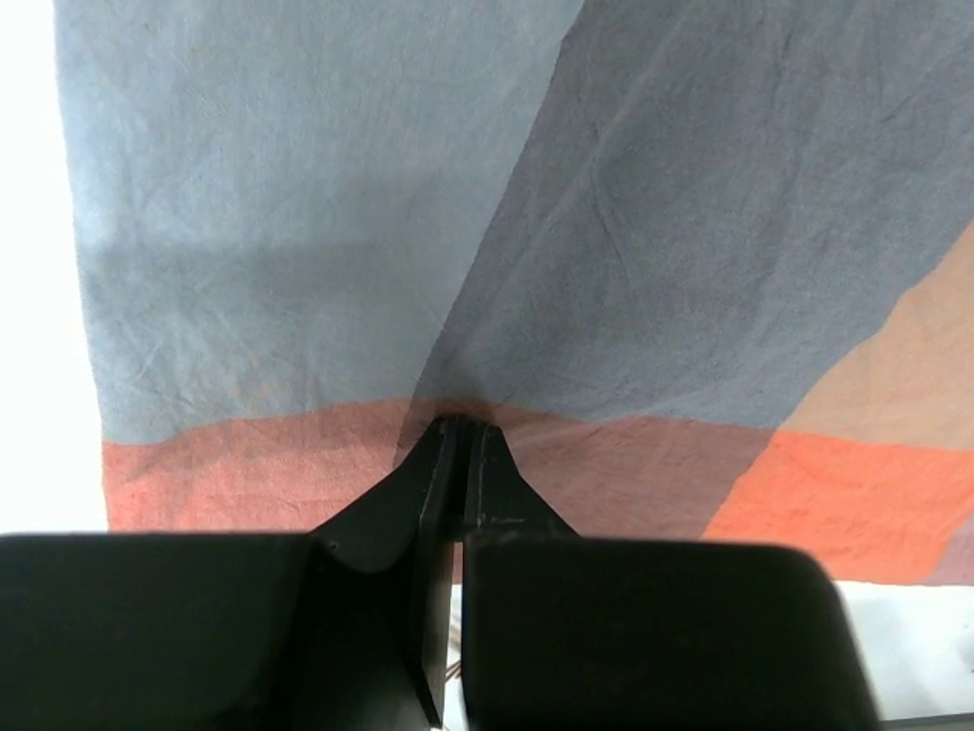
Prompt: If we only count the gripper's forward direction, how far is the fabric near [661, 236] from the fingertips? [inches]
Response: Roughly 0.6 inches.

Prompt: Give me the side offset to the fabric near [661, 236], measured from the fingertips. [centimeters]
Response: Estimate: 4.1 centimeters to the right.

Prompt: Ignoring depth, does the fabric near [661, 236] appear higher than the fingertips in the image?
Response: Yes.

